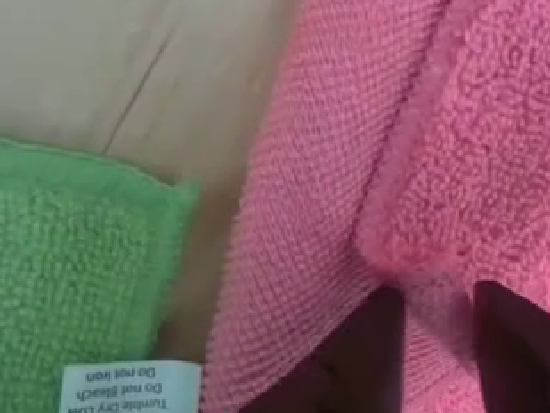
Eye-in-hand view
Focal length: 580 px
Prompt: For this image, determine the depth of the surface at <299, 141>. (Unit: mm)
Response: approximately 96 millimetres

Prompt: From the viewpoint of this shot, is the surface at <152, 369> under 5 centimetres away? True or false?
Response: false

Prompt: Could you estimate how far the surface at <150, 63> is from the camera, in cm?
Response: approximately 9.1 centimetres

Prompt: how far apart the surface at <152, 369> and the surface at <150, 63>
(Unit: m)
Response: approximately 0.054 metres

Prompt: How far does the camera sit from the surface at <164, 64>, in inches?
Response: approximately 3.6 inches

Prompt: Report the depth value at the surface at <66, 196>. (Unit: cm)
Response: approximately 9.5 centimetres

